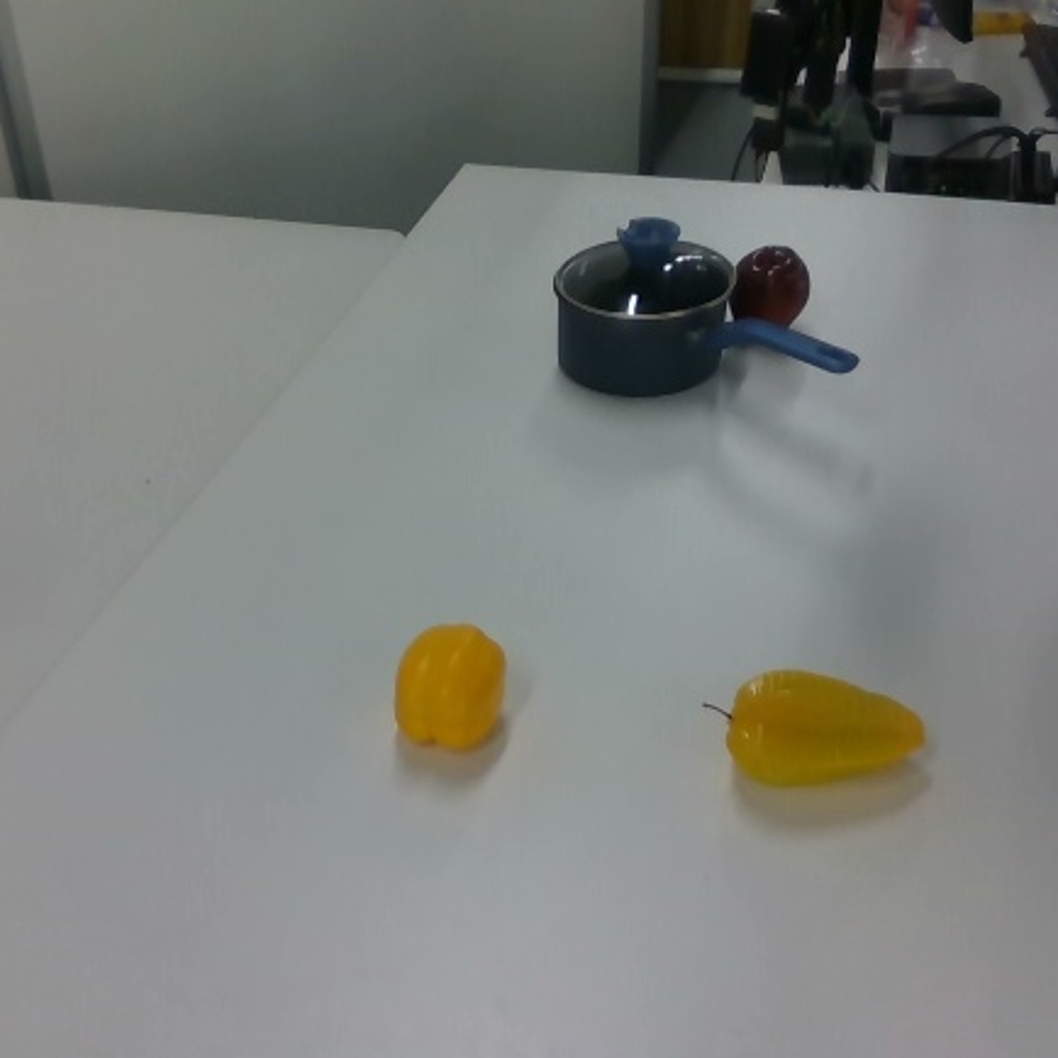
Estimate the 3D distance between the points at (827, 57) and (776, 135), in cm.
9.7
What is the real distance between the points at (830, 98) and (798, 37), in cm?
10.4
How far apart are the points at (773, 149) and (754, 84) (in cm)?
5.7
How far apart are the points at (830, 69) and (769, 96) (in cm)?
12.0
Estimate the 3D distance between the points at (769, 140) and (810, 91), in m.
0.10
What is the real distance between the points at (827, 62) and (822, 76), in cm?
1.2
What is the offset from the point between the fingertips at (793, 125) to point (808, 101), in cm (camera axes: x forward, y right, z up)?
2.8, 1.9, 2.7
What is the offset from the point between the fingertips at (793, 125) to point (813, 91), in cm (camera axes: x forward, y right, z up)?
2.2, 2.1, 3.2
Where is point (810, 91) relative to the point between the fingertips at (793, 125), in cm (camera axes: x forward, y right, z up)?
2.3, 1.9, 3.3
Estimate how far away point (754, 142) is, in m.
1.06
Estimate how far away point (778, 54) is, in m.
1.00
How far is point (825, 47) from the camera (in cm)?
109.8
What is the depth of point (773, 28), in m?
0.99
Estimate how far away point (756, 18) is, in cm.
99.9
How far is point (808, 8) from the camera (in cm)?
101.6
